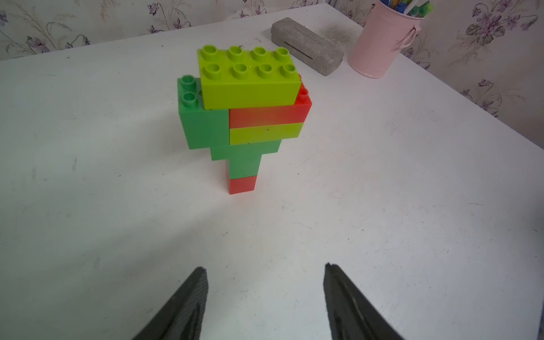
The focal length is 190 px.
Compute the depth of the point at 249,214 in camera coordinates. around 23.3 cm
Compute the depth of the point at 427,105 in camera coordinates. around 42.4 cm
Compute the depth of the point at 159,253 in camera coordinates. around 19.7 cm
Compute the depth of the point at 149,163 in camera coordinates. around 24.3 cm
